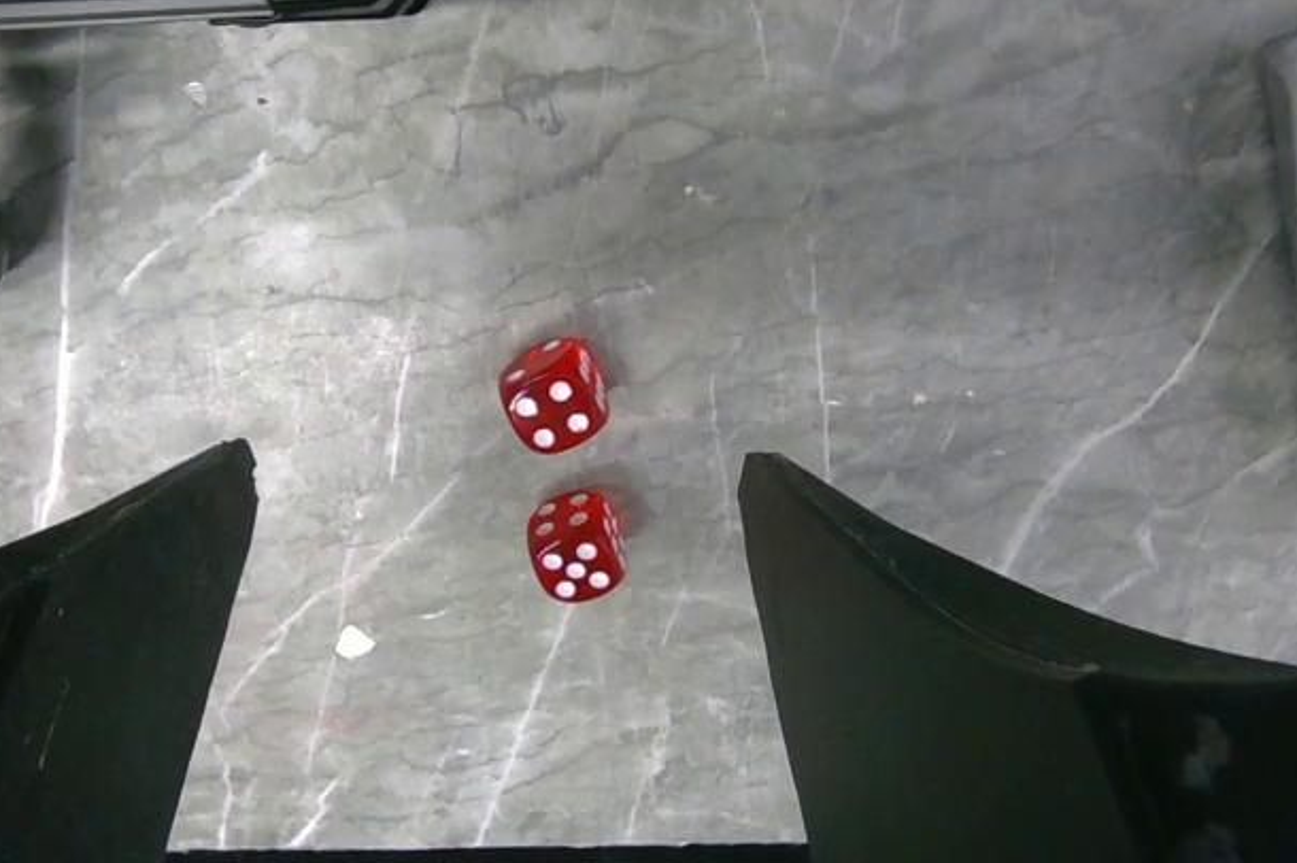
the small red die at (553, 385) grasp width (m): 0.02
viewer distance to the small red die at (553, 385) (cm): 18
